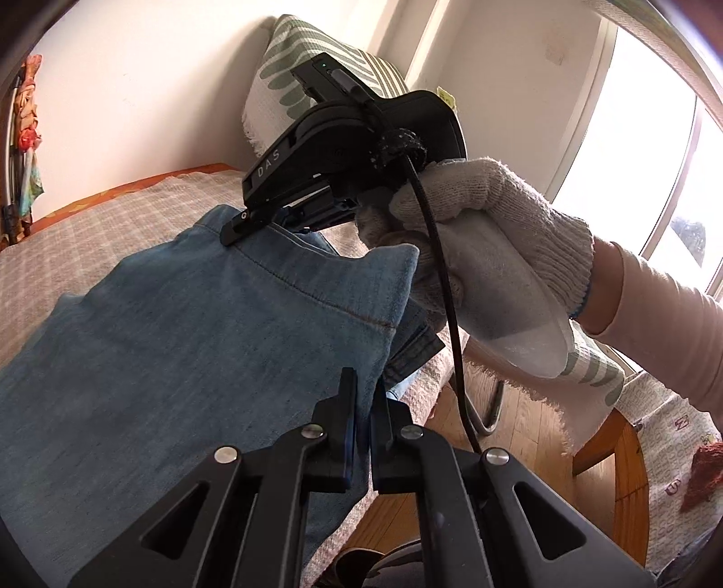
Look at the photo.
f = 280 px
What's the camera's distance to the spot at pixel (512, 396) in millimeters?
=> 801
Give the depth of the spot at pixel (166, 441) relative to the camera. Report lengths in millimeters.
=> 115
Of the two, the spot at pixel (471, 134) and the spot at pixel (306, 444), which one is farther back?
=> spot at pixel (471, 134)
